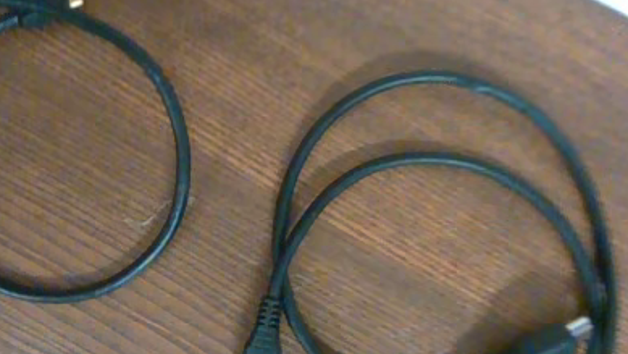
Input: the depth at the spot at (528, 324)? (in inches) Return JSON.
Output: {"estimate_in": 8.6}
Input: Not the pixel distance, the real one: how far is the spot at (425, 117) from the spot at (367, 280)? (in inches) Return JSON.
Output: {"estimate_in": 3.0}
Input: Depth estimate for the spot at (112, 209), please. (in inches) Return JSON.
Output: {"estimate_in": 8.7}
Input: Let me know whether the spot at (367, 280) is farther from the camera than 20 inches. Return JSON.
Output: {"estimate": false}
